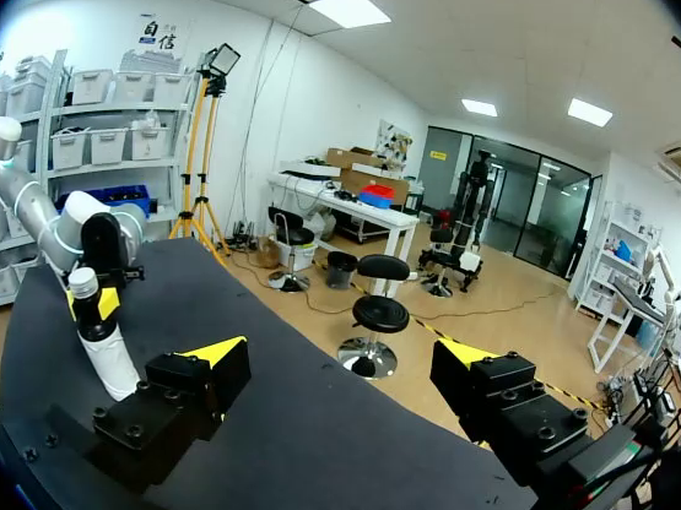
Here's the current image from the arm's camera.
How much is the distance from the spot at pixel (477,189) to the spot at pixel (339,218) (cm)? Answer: around 189.6 cm
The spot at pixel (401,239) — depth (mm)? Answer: around 4107 mm
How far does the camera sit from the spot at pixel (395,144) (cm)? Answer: around 443.2 cm
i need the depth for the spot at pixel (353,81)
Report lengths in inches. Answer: around 120.9 in
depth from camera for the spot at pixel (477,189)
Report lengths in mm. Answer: around 2552 mm
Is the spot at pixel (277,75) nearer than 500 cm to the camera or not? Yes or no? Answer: yes
